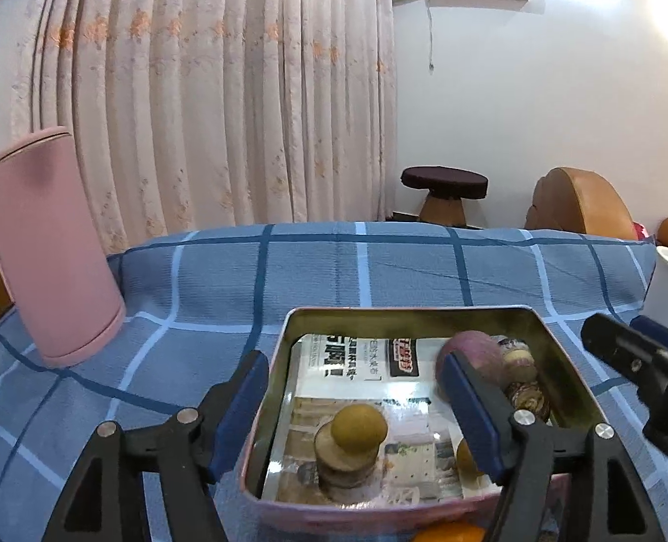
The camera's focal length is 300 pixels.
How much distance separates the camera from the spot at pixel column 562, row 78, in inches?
Roughly 55.7 in

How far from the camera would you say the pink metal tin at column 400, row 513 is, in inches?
Roughly 3.7 in

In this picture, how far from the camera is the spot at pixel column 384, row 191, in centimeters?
Roughly 238.8 cm

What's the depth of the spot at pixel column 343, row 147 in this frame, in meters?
Roughly 1.804 m

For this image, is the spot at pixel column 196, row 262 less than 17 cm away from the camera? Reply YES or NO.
NO

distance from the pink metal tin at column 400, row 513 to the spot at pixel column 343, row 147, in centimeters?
Roughly 192.4 cm

